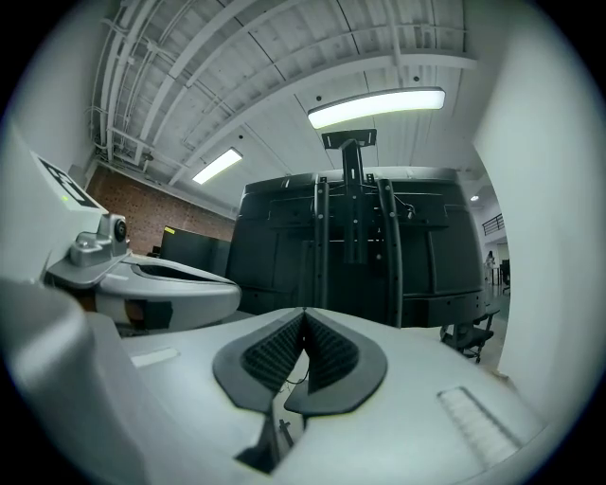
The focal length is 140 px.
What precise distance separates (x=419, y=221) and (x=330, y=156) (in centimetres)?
192.0

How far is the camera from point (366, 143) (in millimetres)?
595

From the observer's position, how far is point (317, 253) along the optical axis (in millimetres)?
411

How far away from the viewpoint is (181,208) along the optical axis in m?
2.494

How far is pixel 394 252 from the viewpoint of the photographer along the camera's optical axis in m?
0.352

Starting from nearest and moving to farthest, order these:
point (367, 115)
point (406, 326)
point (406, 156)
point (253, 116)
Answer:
point (406, 326), point (367, 115), point (253, 116), point (406, 156)

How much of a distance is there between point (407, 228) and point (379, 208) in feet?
0.369

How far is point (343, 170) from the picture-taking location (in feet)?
1.636

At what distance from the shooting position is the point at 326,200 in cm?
44.6

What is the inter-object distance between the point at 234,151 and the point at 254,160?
630mm

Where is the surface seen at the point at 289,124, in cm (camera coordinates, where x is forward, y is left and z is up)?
(142.5, 20.0, 137.4)

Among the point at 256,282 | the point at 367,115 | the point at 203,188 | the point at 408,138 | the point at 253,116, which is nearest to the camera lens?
the point at 256,282

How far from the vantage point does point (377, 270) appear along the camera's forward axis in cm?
43.1

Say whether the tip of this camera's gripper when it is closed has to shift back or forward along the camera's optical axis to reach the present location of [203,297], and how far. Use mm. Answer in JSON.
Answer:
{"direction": "back", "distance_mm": 28}

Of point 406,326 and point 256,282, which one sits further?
point 256,282

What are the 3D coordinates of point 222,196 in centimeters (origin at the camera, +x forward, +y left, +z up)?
(309.2, 203.1, 105.0)

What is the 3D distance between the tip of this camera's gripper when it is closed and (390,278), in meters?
0.338

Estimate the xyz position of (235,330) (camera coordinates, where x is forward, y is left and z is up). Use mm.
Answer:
(61, 36, -45)

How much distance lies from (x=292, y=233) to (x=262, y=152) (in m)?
1.880

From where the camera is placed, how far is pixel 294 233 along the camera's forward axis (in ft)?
1.888

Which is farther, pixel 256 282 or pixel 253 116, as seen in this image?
pixel 253 116

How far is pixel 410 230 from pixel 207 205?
152.92 inches

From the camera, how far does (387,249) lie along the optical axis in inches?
14.51

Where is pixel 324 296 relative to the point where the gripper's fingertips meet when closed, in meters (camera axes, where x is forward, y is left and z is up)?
(0.271, -0.057, -0.102)

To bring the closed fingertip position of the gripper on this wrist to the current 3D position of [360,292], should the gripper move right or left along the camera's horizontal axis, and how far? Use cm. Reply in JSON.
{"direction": "right", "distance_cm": 18.1}

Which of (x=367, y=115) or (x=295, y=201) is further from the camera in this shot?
(x=367, y=115)

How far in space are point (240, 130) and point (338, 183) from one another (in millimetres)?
1740
